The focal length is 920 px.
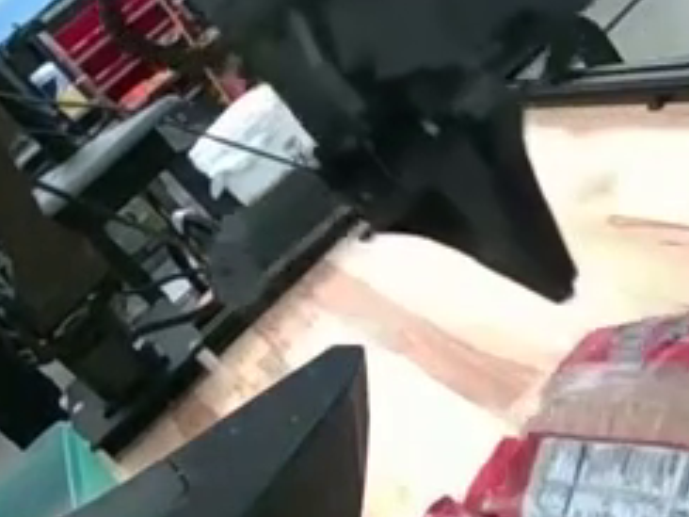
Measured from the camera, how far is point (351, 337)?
59.7 centimetres

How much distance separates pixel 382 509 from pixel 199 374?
35.1cm

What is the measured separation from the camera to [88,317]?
72.7cm

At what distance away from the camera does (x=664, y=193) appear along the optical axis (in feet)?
1.53

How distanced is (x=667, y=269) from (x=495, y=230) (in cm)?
12.5

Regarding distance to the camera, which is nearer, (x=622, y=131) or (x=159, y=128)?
(x=622, y=131)

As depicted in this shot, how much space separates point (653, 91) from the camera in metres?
0.57

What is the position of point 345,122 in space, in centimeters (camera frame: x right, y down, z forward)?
(0.1, -4.4, 29.8)

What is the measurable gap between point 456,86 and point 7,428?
2.838 feet

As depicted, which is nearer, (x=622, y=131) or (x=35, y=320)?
(x=622, y=131)

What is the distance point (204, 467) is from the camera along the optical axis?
0.08 meters

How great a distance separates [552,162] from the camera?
1.991ft

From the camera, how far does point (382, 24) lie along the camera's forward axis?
0.979ft

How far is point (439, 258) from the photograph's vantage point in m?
0.60

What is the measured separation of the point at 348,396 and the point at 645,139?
1.589 ft

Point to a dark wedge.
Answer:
(504,227)

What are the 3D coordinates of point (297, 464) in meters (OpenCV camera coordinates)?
(-0.004, 0.017, 0.079)

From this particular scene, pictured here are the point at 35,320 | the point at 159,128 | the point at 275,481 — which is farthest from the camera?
the point at 159,128
